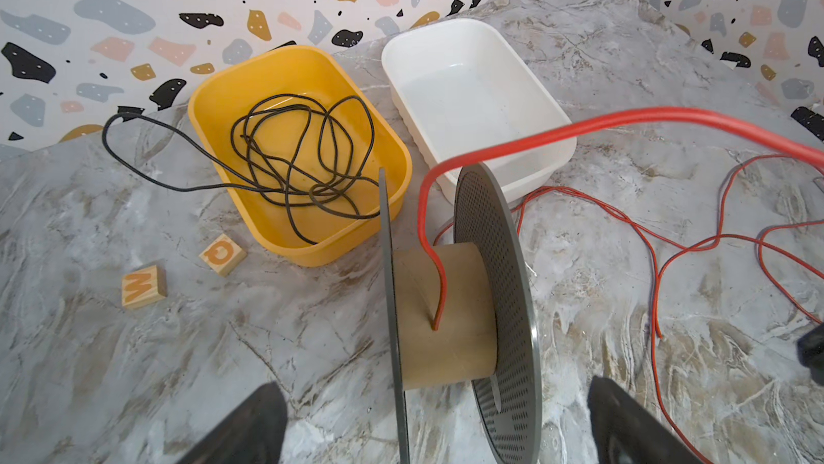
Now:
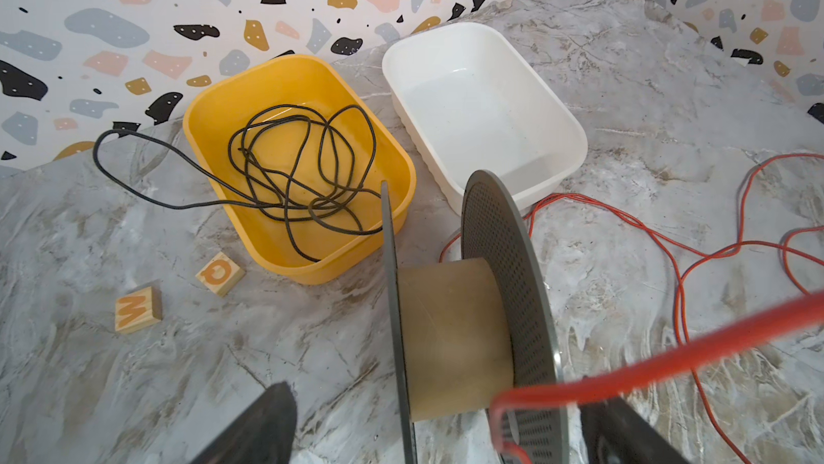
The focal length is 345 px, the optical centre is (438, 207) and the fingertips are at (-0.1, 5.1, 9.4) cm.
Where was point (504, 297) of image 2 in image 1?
[491, 280]
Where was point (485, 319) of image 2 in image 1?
[473, 301]
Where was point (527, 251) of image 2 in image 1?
[512, 236]
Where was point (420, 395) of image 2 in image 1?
[410, 363]
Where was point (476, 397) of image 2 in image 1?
[464, 371]
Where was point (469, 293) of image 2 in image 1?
[459, 275]
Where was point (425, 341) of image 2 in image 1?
[416, 318]
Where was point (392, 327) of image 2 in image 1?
[387, 307]
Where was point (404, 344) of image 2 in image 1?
[397, 322]
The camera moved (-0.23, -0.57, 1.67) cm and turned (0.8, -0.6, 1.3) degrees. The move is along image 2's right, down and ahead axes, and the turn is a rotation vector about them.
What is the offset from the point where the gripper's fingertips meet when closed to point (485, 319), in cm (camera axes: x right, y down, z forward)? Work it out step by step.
Match in image 1: (473, 301)
Lens distortion: small, but non-square pixels can throw off triangulation
Depth by eye ≈ 19.4 cm
Right of the camera ≈ 2.6 cm
Down from the camera ≈ 5.9 cm
Offset = (right, down, depth) − fingertips = (2.6, 5.9, 19.4) − (-0.1, 5.1, 9.4) = (2.7, 0.8, 10.0) cm
Would closing now pinch that exact spot? no
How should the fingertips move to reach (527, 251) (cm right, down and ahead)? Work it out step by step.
Match in image 1: (512, 236)
Lens distortion: small, but non-square pixels can throw off triangulation
Depth by eye ≈ 15.4 cm
Right of the camera ≈ 4.0 cm
Down from the camera ≈ 1.8 cm
Offset = (right, down, depth) − fingertips = (4.0, 1.8, 15.4) − (-0.1, 5.1, 9.4) = (4.1, -3.3, 6.0) cm
Would closing now pinch that exact spot? no
